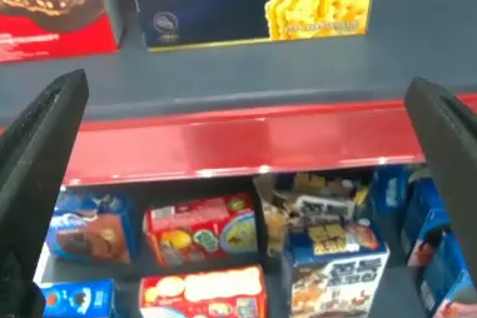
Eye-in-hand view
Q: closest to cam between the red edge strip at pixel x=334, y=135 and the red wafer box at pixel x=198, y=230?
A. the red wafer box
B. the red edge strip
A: B.
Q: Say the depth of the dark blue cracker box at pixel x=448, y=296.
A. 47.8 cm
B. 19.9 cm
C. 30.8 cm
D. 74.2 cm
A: A.
